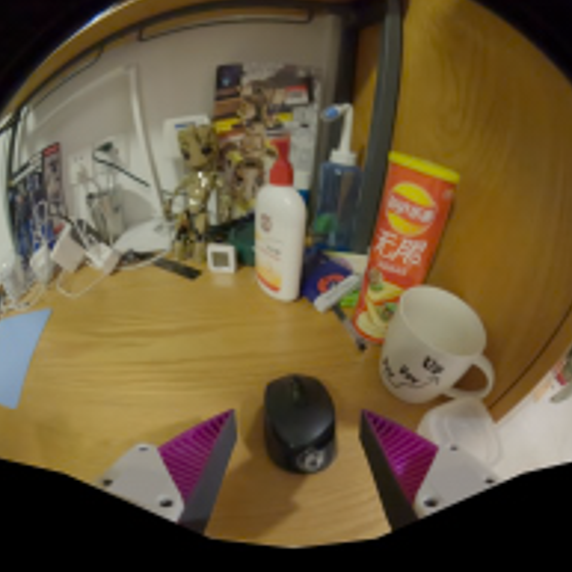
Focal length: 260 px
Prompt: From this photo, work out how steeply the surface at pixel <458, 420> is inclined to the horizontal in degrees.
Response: 9

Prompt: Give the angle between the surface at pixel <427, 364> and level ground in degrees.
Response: 87

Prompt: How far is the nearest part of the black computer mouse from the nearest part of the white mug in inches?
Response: 3

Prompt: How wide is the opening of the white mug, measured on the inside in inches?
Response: 3

